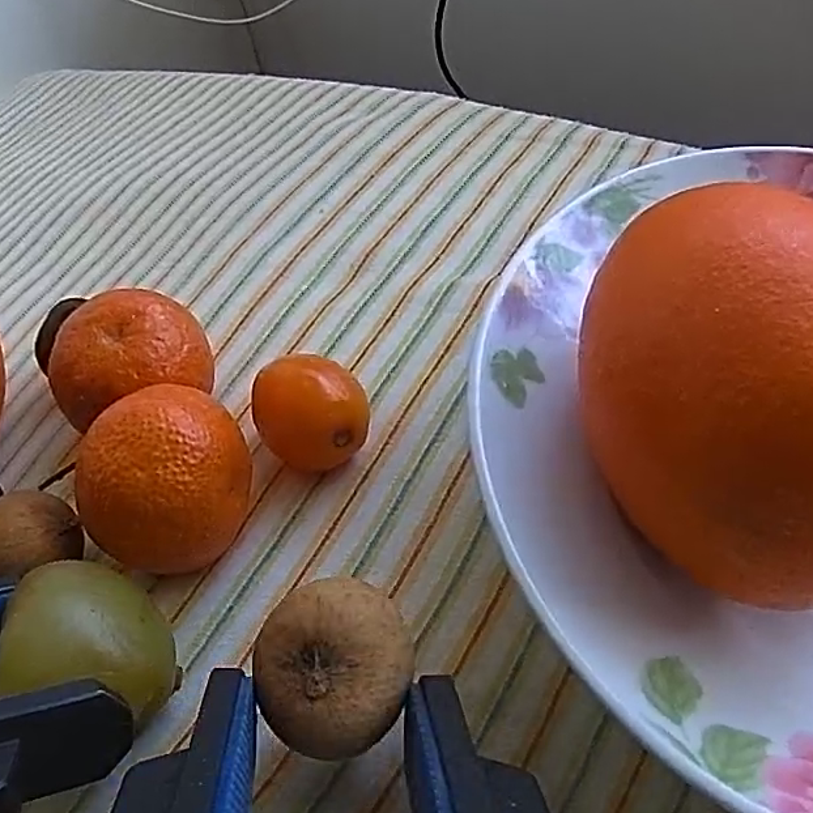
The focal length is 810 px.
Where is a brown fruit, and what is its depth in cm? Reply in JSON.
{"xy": [328, 668], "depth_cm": 11.4}
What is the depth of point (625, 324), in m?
0.12
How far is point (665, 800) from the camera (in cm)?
11.9
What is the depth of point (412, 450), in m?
0.18
